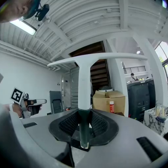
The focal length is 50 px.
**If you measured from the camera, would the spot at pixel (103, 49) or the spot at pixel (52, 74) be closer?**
the spot at pixel (103, 49)

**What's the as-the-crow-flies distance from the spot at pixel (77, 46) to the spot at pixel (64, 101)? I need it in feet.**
around 8.8 feet

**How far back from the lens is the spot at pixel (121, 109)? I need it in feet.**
around 2.0 feet

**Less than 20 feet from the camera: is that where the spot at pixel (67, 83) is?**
yes

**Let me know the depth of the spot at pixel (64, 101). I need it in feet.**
around 8.7 feet

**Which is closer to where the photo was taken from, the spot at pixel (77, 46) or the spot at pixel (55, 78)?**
the spot at pixel (77, 46)

